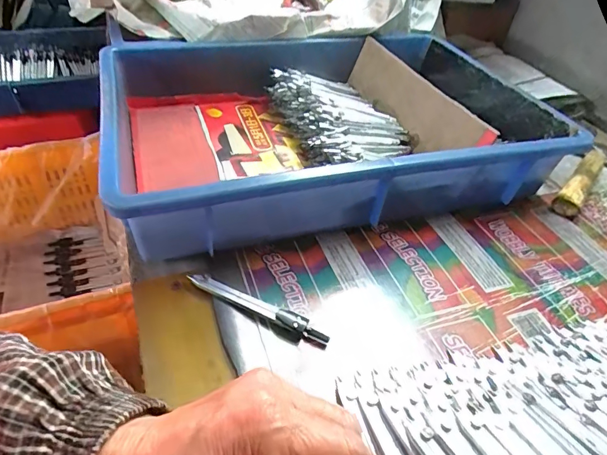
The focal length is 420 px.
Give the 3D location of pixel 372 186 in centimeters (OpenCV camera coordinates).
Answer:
(5.6, -3.4, 35.0)

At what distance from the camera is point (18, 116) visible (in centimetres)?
76.2

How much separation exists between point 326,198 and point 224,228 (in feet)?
0.281

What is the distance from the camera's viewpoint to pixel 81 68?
2.796ft

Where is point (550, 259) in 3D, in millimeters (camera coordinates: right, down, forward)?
(222, 28, 390)

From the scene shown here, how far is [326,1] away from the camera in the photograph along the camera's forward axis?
1.926 ft

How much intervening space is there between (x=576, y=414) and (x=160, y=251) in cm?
29.7

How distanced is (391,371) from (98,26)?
0.918 m

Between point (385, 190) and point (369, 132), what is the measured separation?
0.110 m

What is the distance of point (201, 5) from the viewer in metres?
0.511

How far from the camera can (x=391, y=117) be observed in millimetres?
474

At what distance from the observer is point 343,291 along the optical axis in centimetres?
34.0

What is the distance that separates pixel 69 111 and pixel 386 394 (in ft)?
2.659

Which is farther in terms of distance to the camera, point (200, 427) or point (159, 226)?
point (159, 226)

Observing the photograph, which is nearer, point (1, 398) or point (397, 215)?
point (1, 398)

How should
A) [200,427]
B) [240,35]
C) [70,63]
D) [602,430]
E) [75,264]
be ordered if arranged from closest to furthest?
1. [200,427]
2. [602,430]
3. [240,35]
4. [75,264]
5. [70,63]

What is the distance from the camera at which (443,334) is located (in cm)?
31.8

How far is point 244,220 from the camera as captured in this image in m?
0.326

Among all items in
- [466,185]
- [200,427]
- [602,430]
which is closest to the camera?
[200,427]

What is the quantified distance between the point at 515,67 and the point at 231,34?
443mm

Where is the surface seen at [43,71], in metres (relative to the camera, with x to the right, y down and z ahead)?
(-0.544, -0.326, 0.839)

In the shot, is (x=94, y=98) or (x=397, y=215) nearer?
(x=397, y=215)

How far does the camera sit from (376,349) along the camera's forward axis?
0.298 metres
